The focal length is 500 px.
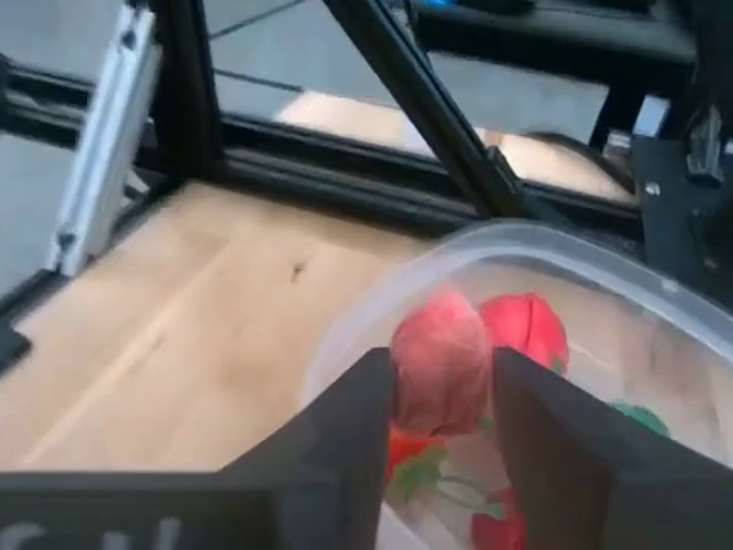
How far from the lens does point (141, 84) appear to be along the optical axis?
297 millimetres

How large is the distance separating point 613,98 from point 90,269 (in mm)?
530

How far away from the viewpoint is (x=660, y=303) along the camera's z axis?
22.5 centimetres

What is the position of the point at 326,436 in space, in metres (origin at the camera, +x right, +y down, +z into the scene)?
(-0.005, 0.021, 0.066)

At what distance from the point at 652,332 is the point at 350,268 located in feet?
0.583

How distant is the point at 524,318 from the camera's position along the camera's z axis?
193 mm

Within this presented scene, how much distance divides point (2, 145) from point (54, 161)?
0.049m

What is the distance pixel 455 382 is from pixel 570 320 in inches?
7.65

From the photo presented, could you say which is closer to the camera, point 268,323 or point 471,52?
point 268,323

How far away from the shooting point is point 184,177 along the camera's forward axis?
14.02 inches

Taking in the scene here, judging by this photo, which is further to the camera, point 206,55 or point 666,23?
point 666,23

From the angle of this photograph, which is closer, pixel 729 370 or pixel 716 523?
pixel 716 523

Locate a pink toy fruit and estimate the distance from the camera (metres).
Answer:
[442, 350], 0.102 metres

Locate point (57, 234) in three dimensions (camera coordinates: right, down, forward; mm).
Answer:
(-171, -22, 285)

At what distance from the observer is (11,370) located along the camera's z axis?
9.13 inches

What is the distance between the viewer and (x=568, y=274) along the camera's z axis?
0.240 meters

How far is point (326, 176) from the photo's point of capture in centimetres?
34.7

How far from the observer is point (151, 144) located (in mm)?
334

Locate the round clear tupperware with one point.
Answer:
[681, 312]
